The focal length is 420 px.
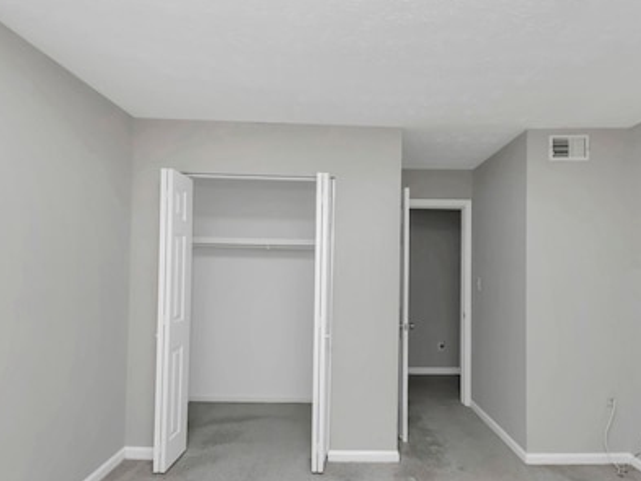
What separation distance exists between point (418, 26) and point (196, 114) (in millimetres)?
1857

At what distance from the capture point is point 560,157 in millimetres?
3208

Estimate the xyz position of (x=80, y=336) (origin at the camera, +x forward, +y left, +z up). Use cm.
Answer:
(270, 149, -61)

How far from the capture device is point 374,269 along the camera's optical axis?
3.23m

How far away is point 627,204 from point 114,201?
3.85 metres

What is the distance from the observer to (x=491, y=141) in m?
3.55

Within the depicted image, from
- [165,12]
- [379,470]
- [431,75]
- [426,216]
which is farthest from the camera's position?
[426,216]

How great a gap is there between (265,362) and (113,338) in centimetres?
179

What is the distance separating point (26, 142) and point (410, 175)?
3.38m

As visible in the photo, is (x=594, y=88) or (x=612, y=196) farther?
(x=612, y=196)

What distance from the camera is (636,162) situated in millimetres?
3081

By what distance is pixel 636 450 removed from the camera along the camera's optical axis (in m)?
2.93

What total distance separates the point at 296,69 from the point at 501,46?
108cm

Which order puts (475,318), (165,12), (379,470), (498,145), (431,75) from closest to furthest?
(165,12) → (431,75) → (379,470) → (498,145) → (475,318)

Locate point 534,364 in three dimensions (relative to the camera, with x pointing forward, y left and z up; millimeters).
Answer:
(3134, -1685, -978)

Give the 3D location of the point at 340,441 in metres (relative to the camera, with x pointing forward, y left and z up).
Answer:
(3.15, -0.16, -1.55)

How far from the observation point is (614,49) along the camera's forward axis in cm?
205

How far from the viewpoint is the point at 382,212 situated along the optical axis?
10.7ft

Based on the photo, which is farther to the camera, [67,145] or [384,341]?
[384,341]

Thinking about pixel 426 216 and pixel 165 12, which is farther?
pixel 426 216

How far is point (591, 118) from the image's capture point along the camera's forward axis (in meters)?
2.99

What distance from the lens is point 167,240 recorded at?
9.92ft

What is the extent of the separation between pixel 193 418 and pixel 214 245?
67.3 inches
